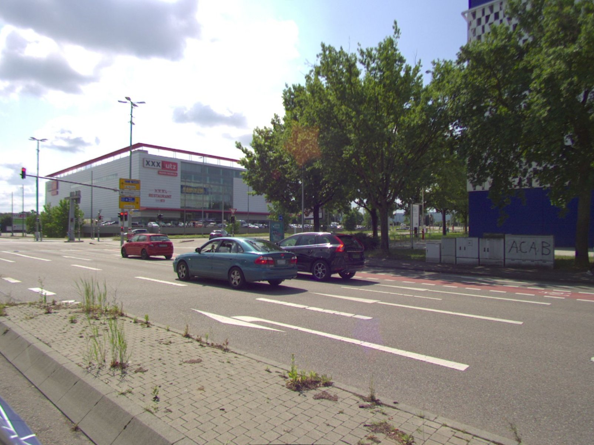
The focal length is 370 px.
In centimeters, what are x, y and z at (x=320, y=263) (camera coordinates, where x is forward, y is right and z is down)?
(1252, 79, 136)

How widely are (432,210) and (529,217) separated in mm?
33502

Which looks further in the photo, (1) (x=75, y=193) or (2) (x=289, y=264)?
(1) (x=75, y=193)

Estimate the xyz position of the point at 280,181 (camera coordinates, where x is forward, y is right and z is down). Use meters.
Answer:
(33.42, -1.52, -3.60)

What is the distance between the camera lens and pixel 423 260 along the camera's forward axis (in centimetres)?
2183

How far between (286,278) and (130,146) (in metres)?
33.4

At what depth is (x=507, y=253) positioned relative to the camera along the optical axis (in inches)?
739

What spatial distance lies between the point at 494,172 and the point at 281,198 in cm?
1978

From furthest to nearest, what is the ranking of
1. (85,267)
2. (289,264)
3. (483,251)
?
(483,251) → (85,267) → (289,264)

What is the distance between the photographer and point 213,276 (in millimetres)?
10752

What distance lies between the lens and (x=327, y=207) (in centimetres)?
4041

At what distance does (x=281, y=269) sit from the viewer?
30.9 ft

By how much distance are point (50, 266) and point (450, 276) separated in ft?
57.5

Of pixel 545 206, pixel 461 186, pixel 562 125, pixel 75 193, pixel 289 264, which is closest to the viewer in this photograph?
pixel 289 264

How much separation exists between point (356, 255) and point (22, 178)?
29.3m

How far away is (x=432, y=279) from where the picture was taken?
14831 millimetres

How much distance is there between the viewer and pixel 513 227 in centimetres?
3159

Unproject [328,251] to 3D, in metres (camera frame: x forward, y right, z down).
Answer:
(12.32, 1.05, 0.95)

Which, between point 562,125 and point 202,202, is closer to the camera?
point 562,125

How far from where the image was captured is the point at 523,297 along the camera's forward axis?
10180 mm

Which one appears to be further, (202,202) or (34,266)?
(202,202)

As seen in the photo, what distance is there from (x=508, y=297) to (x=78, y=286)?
11.7 meters

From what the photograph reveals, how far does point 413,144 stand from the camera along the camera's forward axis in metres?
21.0
